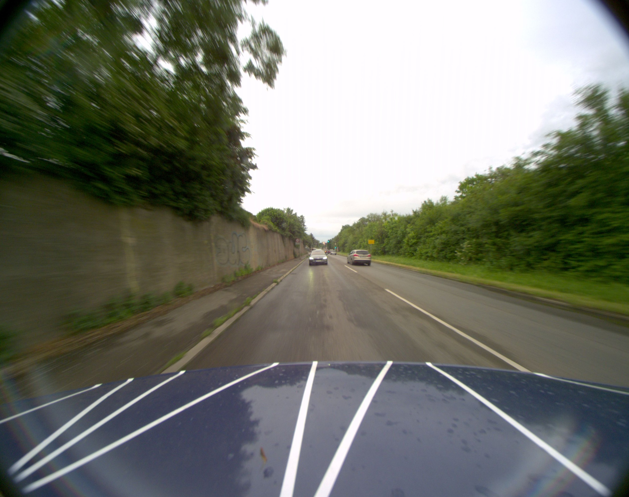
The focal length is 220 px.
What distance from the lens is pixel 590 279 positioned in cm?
927

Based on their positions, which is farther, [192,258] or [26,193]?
[192,258]

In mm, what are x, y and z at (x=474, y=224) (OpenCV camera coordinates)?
(11983, -2002, 16712)

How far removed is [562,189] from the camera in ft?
32.8

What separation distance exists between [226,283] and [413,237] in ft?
76.8

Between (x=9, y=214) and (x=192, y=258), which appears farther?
(x=192, y=258)

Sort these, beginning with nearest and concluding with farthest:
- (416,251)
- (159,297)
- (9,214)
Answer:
(9,214), (159,297), (416,251)

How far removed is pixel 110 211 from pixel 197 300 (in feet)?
11.2

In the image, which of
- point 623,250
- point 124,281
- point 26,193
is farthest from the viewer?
point 623,250

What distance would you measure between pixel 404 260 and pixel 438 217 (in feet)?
19.2

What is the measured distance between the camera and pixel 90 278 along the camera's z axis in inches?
159

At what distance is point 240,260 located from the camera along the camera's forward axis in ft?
38.5

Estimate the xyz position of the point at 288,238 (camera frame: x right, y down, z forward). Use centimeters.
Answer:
(-397, -175, 3228)

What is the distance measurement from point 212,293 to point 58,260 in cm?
453

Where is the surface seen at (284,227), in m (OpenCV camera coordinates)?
(-3.75, -2.88, 26.63)

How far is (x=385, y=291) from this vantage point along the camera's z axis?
835 cm

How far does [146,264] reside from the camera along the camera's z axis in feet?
17.6

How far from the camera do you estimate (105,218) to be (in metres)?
4.45

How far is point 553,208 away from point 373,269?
34.4 feet

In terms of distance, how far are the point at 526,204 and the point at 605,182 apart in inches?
134

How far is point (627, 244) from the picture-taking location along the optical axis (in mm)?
7392

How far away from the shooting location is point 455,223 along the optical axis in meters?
17.8
